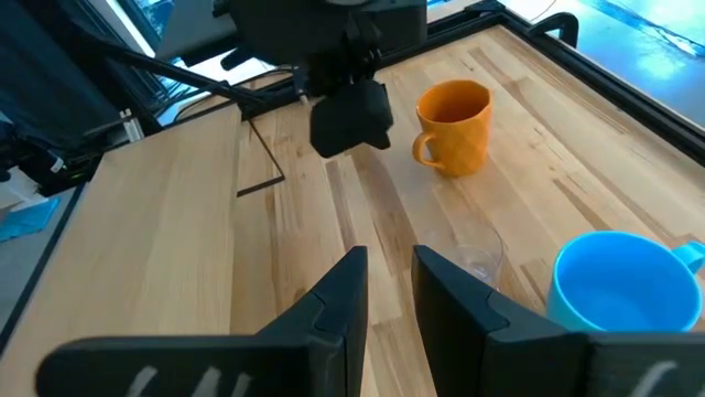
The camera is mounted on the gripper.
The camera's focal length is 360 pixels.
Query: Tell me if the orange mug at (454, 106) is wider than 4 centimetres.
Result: yep
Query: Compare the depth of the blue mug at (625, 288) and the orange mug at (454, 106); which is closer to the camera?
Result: blue mug
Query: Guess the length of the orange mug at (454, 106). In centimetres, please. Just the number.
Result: 11.7
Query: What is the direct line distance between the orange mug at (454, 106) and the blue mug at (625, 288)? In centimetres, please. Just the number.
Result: 27.3
